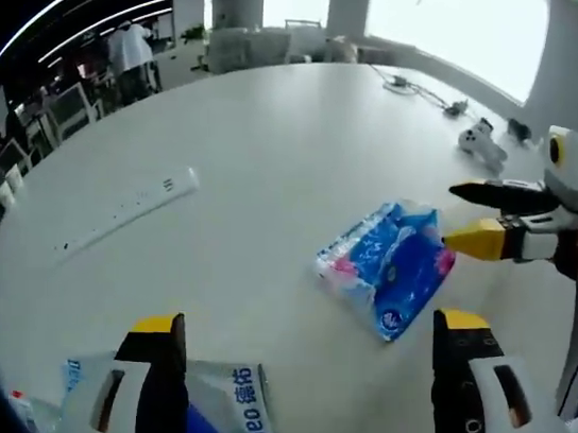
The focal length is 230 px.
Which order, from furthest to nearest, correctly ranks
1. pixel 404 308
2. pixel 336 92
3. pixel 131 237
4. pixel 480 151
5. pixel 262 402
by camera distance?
1. pixel 336 92
2. pixel 480 151
3. pixel 131 237
4. pixel 404 308
5. pixel 262 402

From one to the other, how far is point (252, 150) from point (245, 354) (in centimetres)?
27.9

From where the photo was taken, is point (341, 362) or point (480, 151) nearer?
point (341, 362)

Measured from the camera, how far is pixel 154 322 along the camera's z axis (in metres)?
0.083

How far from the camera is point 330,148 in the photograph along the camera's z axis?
13.50 inches

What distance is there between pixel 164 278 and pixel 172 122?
1.230 feet

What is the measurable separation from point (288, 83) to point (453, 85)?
1.682m

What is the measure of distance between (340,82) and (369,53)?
141.5cm

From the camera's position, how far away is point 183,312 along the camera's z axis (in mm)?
174

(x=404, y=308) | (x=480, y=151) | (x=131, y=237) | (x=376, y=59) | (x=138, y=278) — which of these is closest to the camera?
(x=404, y=308)

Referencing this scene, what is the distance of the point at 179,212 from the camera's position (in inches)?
9.83

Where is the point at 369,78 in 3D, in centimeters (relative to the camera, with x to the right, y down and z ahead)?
(30.3, -54.3, 71.8)

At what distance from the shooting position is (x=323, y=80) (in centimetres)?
62.6

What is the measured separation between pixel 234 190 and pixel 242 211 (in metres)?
0.039

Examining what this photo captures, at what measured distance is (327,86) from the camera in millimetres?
576

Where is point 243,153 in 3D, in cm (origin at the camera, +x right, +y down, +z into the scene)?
(-6.9, -9.6, 32.8)

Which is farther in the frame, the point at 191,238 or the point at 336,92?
the point at 336,92

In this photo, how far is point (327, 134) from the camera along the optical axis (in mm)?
373

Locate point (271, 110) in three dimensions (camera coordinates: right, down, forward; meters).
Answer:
(-0.039, -0.221, 0.435)

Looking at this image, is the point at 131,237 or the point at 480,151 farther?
the point at 480,151

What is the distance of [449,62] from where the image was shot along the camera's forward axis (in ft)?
3.933

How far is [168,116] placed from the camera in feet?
1.466

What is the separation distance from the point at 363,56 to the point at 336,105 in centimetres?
159.8
